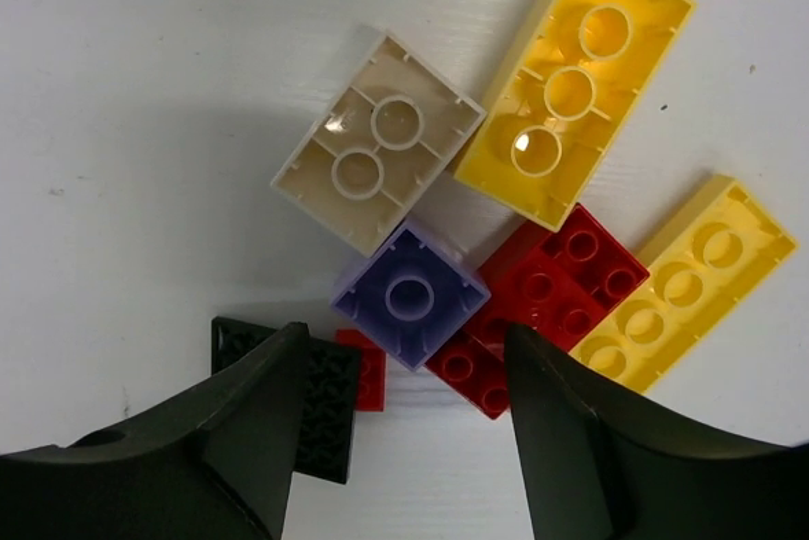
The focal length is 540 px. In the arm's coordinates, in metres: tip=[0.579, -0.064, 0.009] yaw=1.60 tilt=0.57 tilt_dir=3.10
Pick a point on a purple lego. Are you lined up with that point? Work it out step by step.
Purple lego: at (409, 296)
Spot straight below the gripper: (404, 328)
Offset right in the picture: about 0.001 m
Offset up in the picture: about 0.009 m
Picture right, in the arm's axes = (cos(yaw), sin(yaw)) = (cos(1.60), sin(1.60)) = (-0.029, 1.000)
Picture up, in the arm's axes = (-sin(yaw), cos(yaw)) = (-1.000, -0.029)
Move = offset right * picture right + offset up * picture up = 0.001 * (-0.029, 1.000) + 0.009 * (-1.000, -0.029) = (-0.009, 0.001) m
Target = tip + move = (0.579, -0.064) + (-0.009, 0.001) = (0.570, -0.063) m
Length of the move = sqrt((-0.009)^2 + 0.001^2) = 0.009 m
Lined up (within 0.02 m)? 0.009 < 0.02, so yes
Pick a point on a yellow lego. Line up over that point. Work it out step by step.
Yellow lego: at (721, 243)
Spot straight below the gripper: (404, 328)
Offset right in the picture: about 0.097 m
Offset up in the picture: about 0.019 m
Picture right, in the arm's axes = (cos(yaw), sin(yaw)) = (cos(1.60), sin(1.60)) = (-0.029, 1.000)
Picture up, in the arm's axes = (-sin(yaw), cos(yaw)) = (-1.000, -0.029)
Move = offset right * picture right + offset up * picture up = 0.097 * (-0.029, 1.000) + 0.019 * (-1.000, -0.029) = (-0.022, 0.096) m
Target = tip + move = (0.579, -0.064) + (-0.022, 0.096) = (0.557, 0.032) m
Length of the move = sqrt((-0.022)^2 + 0.096^2) = 0.098 m
Lined up before moving (within 0.02 m)? 0.098 >= 0.02, so no
